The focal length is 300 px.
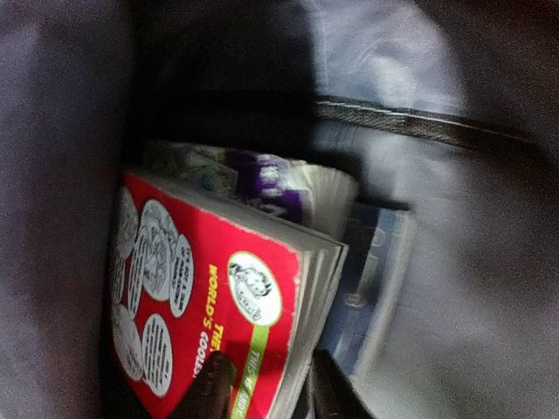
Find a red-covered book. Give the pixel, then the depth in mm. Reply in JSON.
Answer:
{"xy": [201, 297], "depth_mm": 97}

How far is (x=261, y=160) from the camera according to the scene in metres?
0.108

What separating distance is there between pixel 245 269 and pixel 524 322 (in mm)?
106

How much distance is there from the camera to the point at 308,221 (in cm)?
9.7

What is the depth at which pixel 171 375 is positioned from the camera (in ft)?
0.339

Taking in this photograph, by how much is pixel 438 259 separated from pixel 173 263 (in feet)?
0.339

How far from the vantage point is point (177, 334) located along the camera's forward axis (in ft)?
0.335

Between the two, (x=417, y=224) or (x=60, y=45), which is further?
(x=417, y=224)

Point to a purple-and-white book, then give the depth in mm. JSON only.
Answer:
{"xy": [288, 188], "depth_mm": 100}

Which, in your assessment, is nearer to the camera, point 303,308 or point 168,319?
point 303,308

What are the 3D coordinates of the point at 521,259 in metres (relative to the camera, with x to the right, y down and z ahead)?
(0.092, 0.018, 0.084)

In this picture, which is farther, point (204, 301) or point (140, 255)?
point (140, 255)

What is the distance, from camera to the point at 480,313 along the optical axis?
9.3 cm

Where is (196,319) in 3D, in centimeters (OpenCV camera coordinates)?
(-2.6, 3.7, 9.7)

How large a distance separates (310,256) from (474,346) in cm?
8.5

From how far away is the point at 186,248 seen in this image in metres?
0.103

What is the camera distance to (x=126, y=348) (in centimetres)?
13.0

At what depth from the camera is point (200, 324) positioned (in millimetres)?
96

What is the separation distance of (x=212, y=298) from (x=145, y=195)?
0.060 m
